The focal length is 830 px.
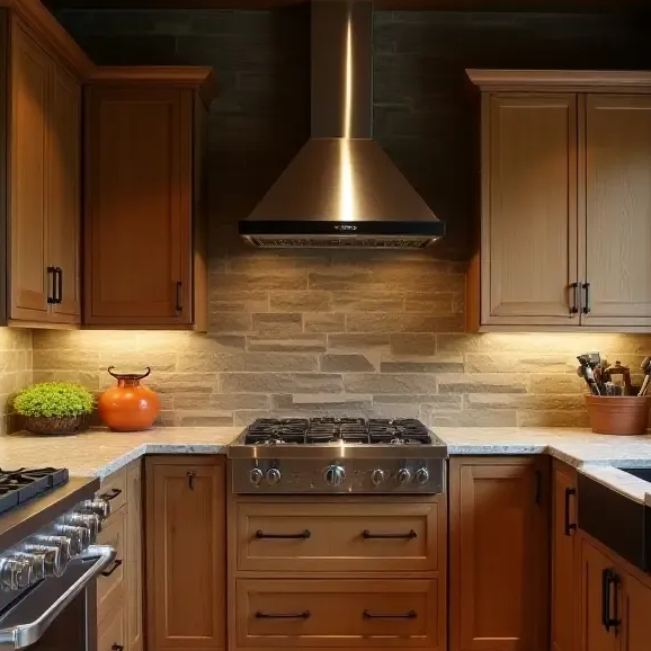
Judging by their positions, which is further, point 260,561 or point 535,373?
point 535,373

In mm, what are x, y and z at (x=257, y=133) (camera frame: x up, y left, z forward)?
(890, 315, 3858)

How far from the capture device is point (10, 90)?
2.77 meters

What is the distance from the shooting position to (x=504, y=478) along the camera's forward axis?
3.18 m

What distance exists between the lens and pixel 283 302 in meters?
3.85

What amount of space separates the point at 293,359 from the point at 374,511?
962 mm

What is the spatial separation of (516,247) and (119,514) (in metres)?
1.92

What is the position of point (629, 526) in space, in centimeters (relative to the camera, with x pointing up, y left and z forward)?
(-58, -88, 236)

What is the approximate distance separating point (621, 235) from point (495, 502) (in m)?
1.27

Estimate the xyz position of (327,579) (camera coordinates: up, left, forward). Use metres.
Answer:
(-0.97, -0.01, 3.13)

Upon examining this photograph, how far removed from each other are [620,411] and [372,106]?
1735mm

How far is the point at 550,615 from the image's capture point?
3161mm

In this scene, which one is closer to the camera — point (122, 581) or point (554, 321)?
point (122, 581)

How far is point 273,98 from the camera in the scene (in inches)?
152

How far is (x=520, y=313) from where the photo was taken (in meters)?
3.50

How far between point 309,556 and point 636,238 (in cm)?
190

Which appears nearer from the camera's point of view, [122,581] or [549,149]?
[122,581]

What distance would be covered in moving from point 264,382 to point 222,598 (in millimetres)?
1035

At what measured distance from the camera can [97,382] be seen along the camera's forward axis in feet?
12.6

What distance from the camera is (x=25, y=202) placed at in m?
2.90

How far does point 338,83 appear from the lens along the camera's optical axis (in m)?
3.72
